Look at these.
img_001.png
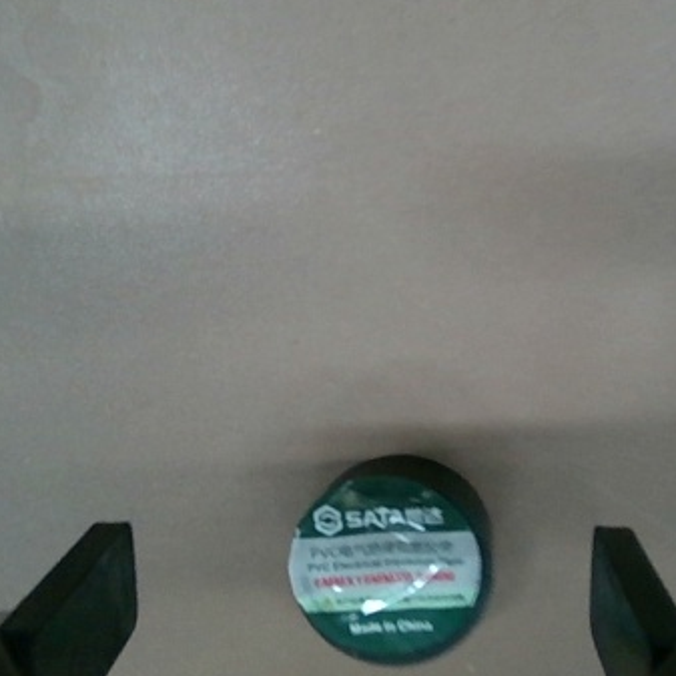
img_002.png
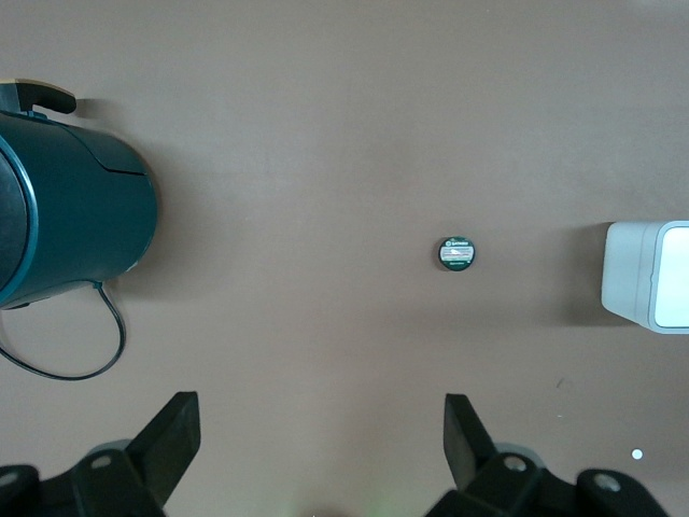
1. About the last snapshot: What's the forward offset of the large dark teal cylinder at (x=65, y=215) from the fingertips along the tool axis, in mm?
275 millimeters from the fingertips.
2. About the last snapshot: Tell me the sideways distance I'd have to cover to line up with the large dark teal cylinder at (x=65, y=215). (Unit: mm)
It comes to 285 millimeters to the left.
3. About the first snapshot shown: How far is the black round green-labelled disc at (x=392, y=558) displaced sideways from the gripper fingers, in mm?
Estimate: 5 millimeters to the right.
